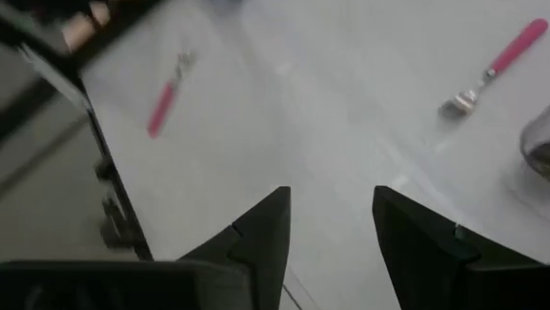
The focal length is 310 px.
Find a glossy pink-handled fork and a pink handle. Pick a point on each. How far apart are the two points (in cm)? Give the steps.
Glossy pink-handled fork: pixel (458, 108), depth ≈ 38.9 cm
Pink handle: pixel (536, 28), depth ≈ 38.8 cm
Difference in the image plane ≈ 14.3 cm
Depth difference = 38.9 − 38.8 = 0.1 cm
Distance = √(difference in the image plane² + depth difference²) = √(14.3² + 0.1²) = 14.3 cm
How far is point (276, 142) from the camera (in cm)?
46.0
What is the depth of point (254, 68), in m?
0.525
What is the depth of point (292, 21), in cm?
53.5
